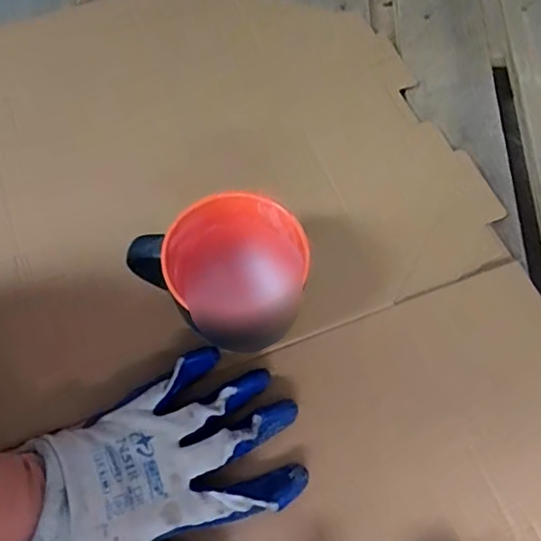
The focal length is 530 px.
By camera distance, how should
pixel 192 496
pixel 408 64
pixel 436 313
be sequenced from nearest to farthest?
pixel 192 496, pixel 436 313, pixel 408 64

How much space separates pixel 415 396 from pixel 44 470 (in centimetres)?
25.3

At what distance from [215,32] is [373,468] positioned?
1.597 feet

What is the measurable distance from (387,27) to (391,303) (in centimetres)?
32.2

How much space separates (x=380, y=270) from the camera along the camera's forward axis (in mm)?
423

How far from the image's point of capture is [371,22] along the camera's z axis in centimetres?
56.1

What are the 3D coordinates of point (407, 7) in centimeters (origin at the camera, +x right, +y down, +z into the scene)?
(14.9, -28.7, 58.0)

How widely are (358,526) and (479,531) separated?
79 millimetres

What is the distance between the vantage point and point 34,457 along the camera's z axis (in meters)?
0.332

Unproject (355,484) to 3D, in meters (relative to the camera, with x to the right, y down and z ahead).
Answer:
(0.058, 0.146, 0.362)

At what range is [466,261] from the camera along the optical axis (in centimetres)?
43.7

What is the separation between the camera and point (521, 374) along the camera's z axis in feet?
1.305

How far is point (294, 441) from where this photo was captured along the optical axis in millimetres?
370

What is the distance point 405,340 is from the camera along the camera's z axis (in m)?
0.402

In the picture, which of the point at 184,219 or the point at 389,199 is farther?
the point at 389,199

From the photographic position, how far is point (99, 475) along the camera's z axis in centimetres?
32.3

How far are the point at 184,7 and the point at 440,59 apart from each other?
27.3cm

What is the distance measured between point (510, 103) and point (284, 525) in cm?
44.0

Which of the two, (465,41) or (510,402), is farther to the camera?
(465,41)

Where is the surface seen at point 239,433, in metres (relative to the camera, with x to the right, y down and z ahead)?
(-0.020, 0.107, 0.348)

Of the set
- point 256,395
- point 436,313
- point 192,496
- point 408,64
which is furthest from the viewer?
point 408,64

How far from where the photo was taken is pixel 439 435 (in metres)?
0.376

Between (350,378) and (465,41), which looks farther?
(465,41)
